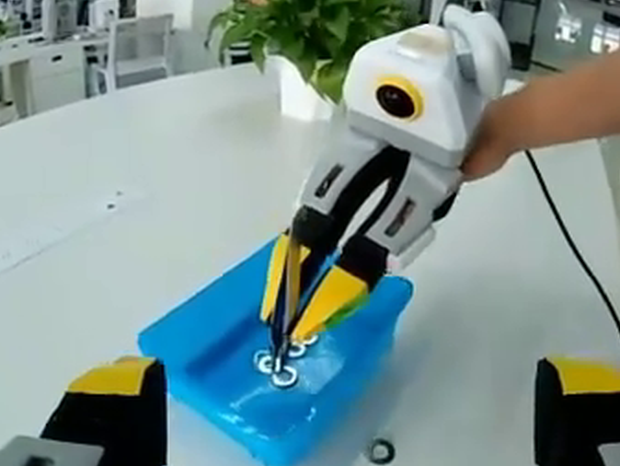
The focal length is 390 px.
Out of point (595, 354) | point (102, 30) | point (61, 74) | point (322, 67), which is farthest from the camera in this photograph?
point (102, 30)

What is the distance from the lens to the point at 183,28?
9.105 ft

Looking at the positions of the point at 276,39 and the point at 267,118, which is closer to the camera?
the point at 276,39

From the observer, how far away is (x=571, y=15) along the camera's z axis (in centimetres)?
424.2

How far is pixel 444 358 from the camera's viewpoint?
0.29 m

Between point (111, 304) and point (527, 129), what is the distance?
0.37 m

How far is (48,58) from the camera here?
6.048 ft

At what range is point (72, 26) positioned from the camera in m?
2.42

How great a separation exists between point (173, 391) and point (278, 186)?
33.4 cm

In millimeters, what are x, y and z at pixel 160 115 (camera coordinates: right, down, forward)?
(-323, -242, 761)

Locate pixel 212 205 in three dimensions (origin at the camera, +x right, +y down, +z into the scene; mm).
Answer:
(-120, -32, 466)

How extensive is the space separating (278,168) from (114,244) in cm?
26.6

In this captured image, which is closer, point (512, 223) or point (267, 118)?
point (512, 223)

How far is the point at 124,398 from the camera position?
0.271 feet

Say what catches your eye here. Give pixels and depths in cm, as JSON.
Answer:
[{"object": "leafy green plant", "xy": [313, 23], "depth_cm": 59.6}, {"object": "loose washer", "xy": [383, 450], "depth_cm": 22.2}, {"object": "tweezers", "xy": [282, 336], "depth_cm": 20.7}, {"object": "container", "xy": [212, 363], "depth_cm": 27.4}]

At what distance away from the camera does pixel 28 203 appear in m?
0.44

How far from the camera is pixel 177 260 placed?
37.6 centimetres

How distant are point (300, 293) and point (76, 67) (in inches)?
101.17
